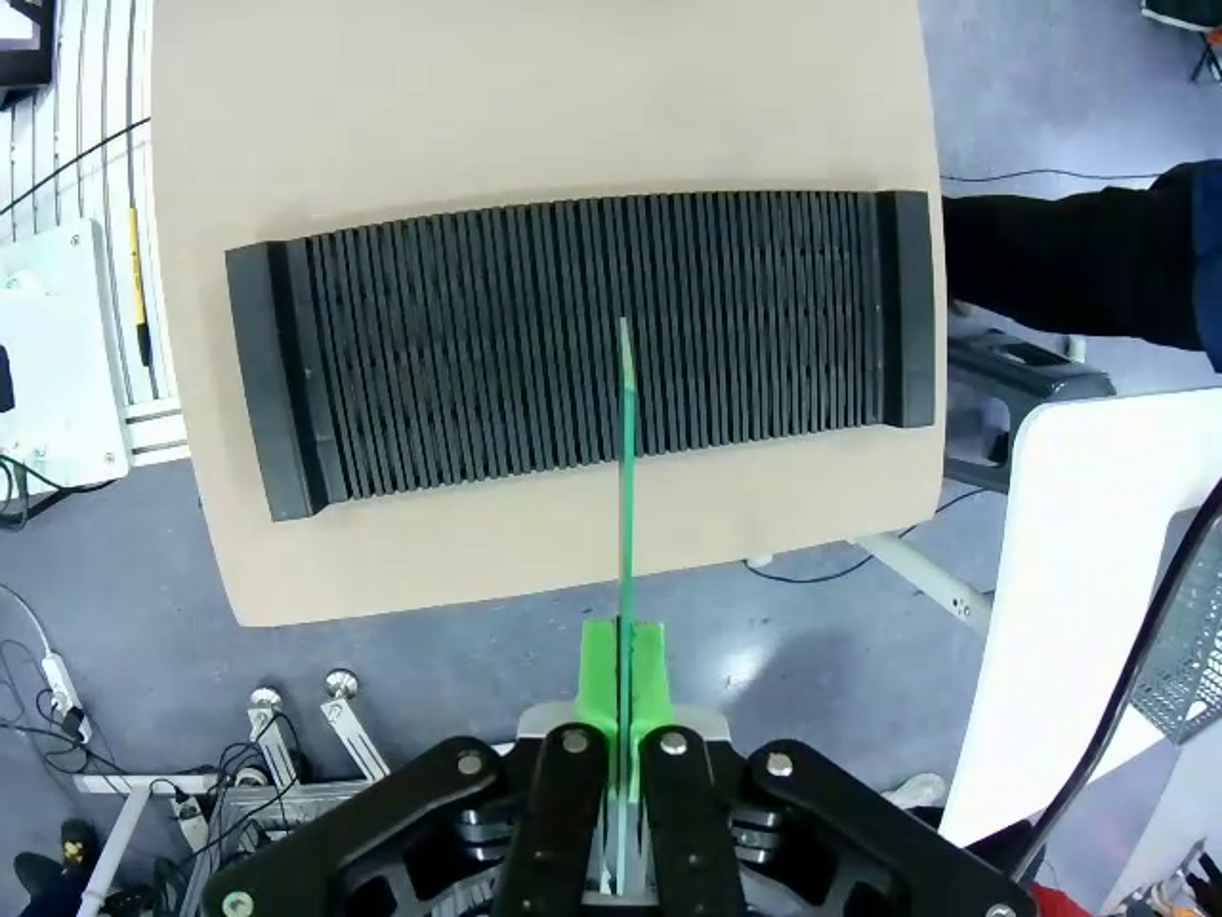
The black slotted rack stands 51 millimetres high.
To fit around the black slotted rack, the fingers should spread 178 millimetres.
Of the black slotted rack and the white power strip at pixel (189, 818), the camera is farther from the white power strip.
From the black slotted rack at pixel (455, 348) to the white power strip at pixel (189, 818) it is 1687 millimetres.
